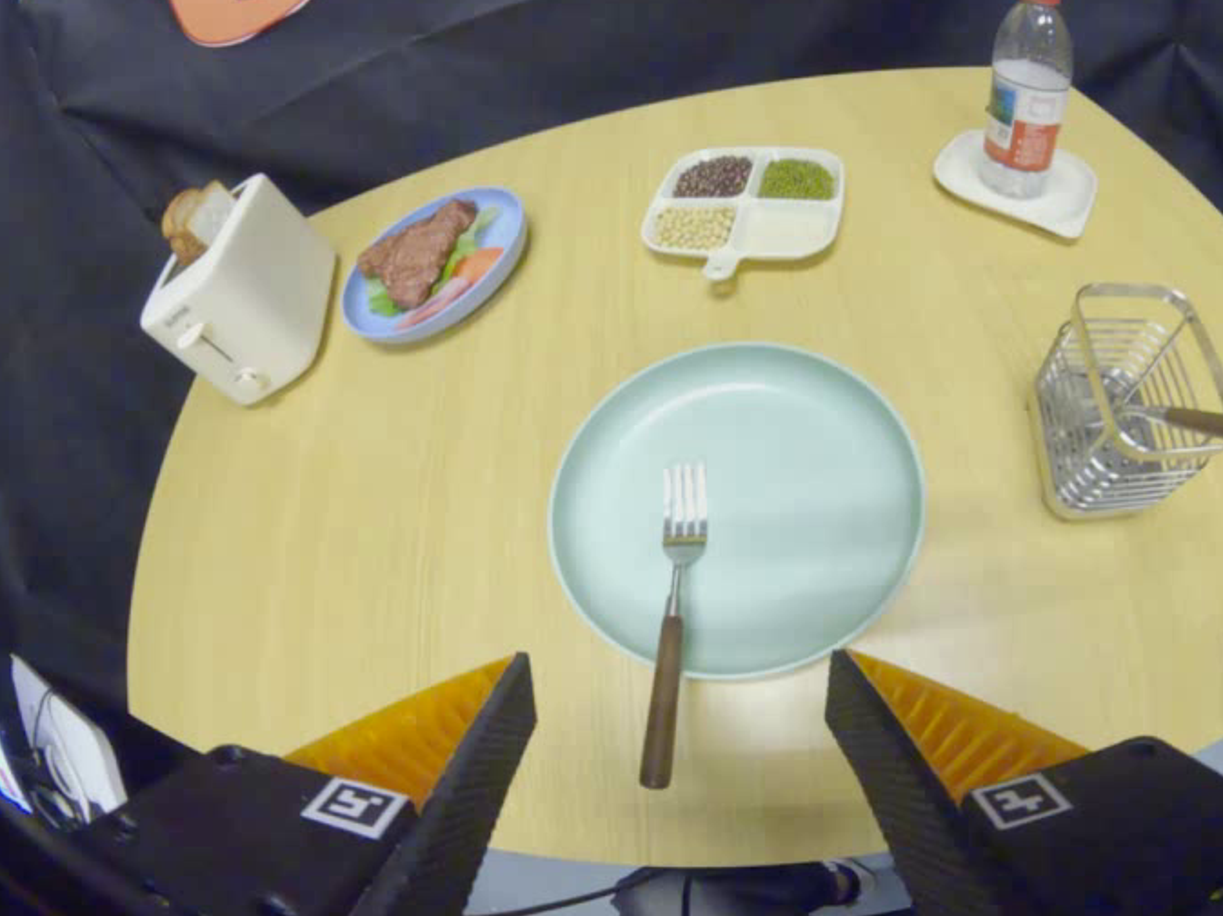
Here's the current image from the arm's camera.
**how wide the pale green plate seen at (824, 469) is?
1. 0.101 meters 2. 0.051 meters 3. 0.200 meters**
3. 0.200 meters

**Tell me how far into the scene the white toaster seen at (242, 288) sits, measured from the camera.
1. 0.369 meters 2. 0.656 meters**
1. 0.369 meters

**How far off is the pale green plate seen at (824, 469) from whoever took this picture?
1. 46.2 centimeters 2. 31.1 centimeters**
2. 31.1 centimeters

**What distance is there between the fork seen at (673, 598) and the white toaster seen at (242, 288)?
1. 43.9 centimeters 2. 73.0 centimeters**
1. 43.9 centimeters

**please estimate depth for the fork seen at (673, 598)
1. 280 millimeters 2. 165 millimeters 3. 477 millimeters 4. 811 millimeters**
1. 280 millimeters

